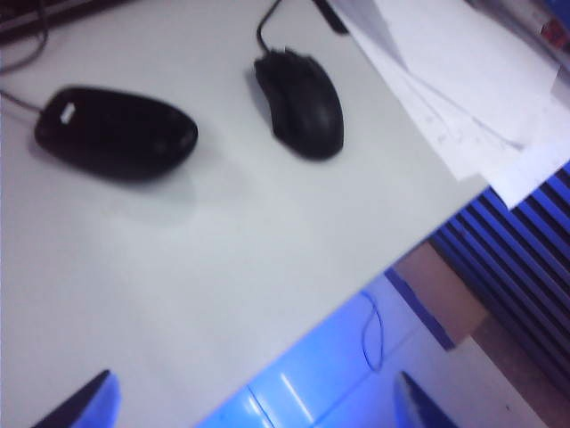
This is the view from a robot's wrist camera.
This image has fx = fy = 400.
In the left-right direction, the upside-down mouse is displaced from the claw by 11 cm left.
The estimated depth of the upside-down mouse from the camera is 27 cm.
